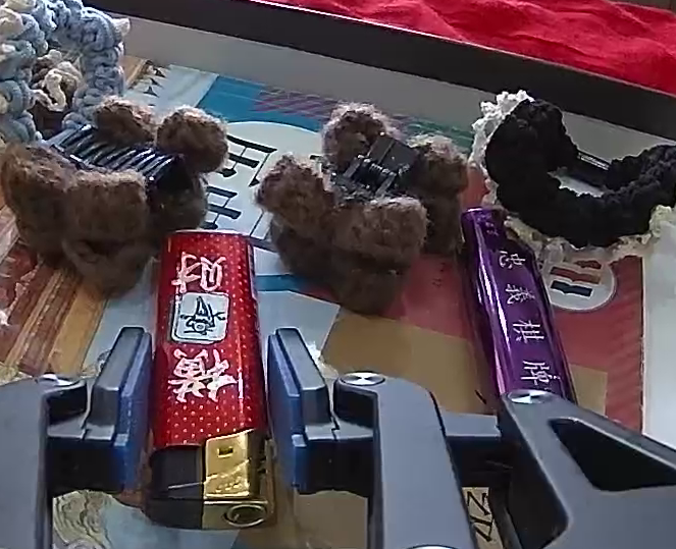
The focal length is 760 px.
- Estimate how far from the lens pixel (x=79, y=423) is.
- Around 9.5 cm.
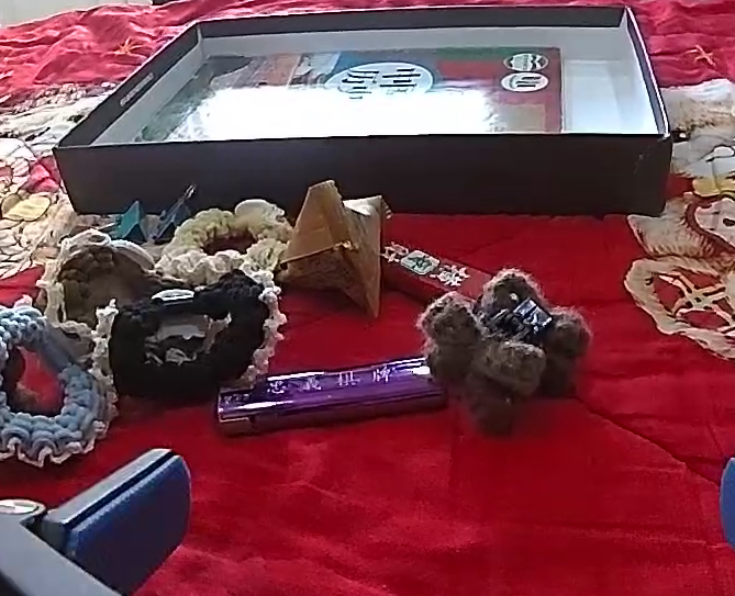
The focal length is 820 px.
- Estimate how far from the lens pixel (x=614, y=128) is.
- Around 43.7 cm.
